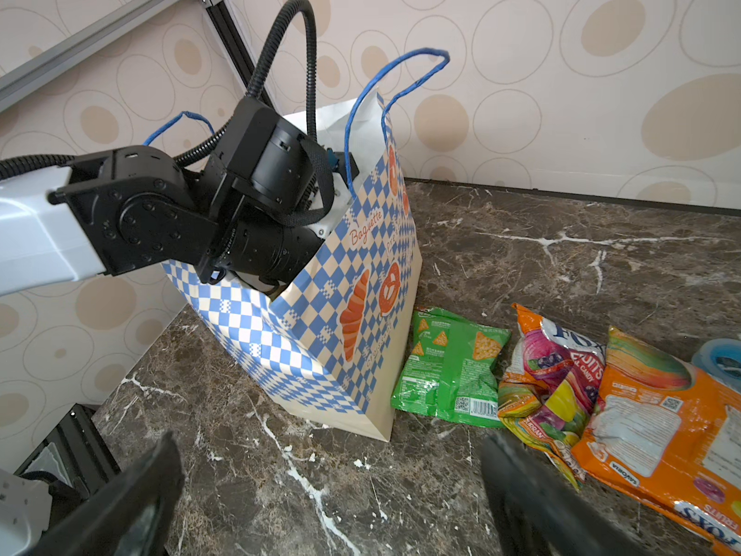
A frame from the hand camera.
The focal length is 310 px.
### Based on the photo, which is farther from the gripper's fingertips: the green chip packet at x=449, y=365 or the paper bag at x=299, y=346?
green chip packet

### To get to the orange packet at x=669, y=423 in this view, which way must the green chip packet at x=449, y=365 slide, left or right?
right

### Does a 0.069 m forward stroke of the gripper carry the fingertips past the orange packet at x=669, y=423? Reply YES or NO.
NO

